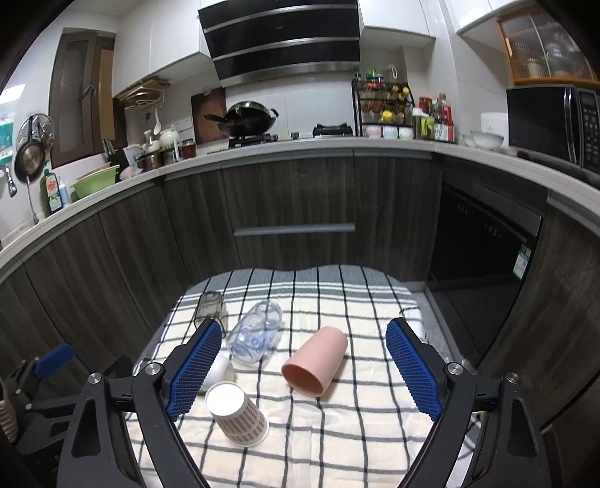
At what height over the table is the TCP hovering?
9.8 inches.
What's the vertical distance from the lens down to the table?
13.5 inches.
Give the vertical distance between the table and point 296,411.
0.0 inches.
